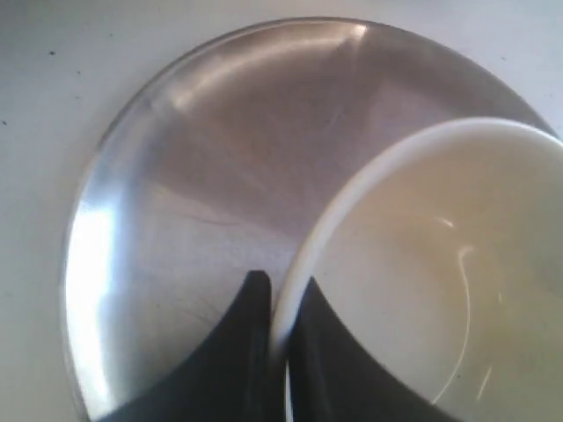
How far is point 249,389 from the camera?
66 millimetres

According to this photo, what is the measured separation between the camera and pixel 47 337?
162 mm

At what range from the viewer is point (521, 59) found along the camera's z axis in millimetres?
244

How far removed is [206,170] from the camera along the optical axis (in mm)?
191

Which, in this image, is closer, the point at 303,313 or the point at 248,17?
the point at 303,313

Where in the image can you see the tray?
[203, 176]

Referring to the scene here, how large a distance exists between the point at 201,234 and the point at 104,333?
51 mm

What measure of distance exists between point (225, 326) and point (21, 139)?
0.496 ft

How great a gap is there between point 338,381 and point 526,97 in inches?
8.67

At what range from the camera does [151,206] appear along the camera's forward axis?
18.2cm

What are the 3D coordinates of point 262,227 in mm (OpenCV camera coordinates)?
(-8, 15, 185)

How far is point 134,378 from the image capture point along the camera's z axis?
0.158m

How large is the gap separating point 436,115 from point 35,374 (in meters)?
0.205

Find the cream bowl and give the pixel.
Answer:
[440,281]

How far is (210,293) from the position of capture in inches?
6.85

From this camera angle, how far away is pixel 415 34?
0.770ft

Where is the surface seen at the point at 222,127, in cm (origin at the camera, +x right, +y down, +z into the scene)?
(-2.7, -3.0, 20.0)

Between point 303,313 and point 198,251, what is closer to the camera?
point 303,313
